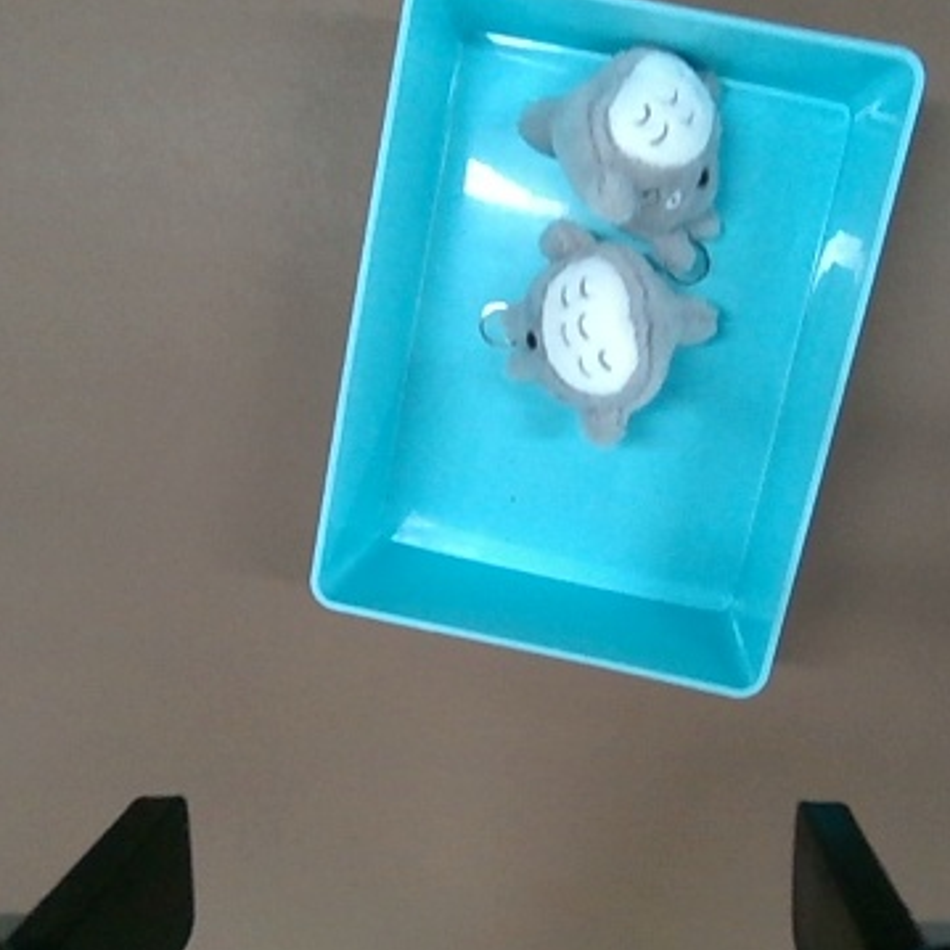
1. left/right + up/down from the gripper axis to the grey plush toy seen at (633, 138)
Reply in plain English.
The gripper should go 1.9 in right and 7.7 in up.
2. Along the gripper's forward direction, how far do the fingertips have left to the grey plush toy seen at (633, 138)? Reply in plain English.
13.8 in in the pointing direction.
